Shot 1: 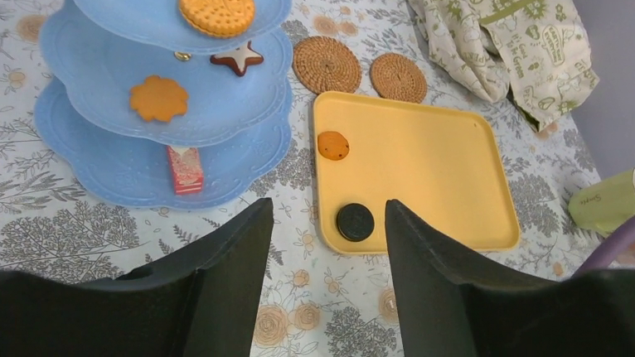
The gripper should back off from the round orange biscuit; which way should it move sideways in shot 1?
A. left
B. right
B.
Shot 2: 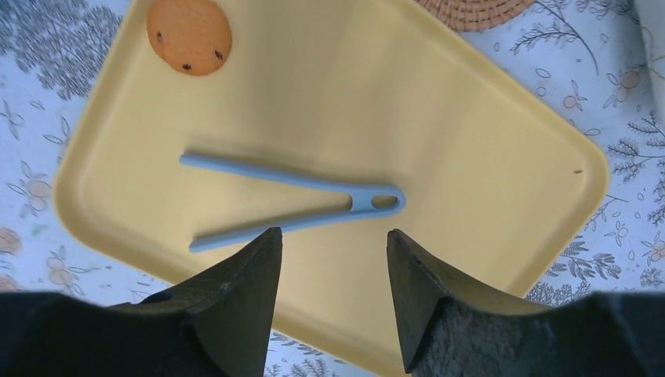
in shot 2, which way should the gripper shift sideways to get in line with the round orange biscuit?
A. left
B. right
A.
